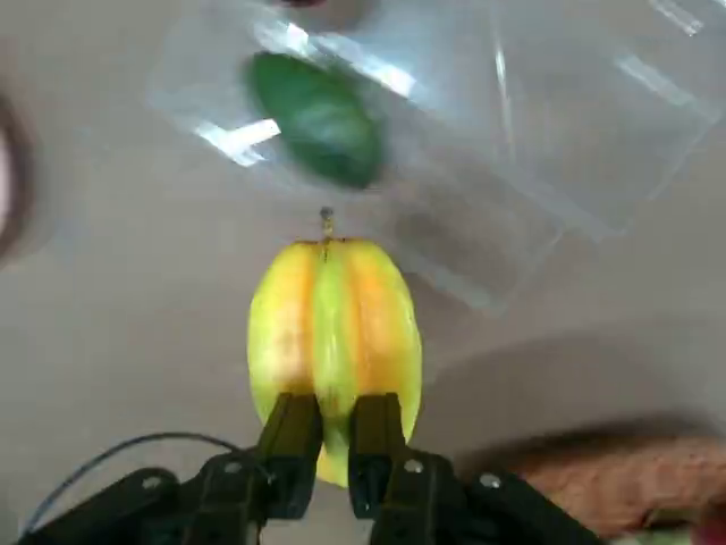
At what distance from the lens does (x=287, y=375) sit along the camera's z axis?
14.9 cm

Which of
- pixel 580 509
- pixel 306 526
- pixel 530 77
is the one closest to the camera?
pixel 530 77

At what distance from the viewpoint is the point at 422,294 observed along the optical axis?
0.348 m

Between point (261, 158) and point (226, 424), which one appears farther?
point (226, 424)

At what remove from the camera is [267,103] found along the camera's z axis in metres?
0.236

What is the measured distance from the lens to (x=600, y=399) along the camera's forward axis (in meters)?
0.372

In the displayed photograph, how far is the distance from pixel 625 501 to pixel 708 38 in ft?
1.204

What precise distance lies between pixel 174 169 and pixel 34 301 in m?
0.168

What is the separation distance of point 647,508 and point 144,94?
0.528 meters

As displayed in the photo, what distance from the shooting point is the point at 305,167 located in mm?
248

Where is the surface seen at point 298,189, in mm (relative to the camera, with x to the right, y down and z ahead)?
(-50, -66, 327)

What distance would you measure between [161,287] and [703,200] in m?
0.421

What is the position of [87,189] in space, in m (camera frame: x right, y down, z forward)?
(-0.212, -0.067, 0.330)

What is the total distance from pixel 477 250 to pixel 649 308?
14.8cm

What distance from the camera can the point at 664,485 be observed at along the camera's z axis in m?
0.374

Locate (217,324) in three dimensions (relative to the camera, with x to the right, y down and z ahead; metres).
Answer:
(-0.123, 0.039, 0.360)

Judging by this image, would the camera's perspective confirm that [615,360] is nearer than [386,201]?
No

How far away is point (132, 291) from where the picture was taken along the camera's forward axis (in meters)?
0.354

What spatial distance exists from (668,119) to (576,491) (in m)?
0.307

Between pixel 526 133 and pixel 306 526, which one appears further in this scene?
pixel 306 526

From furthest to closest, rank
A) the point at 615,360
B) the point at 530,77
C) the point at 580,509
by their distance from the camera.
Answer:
the point at 580,509 → the point at 615,360 → the point at 530,77

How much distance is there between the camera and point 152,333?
1.194ft

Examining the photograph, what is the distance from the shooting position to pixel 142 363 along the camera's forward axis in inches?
14.68
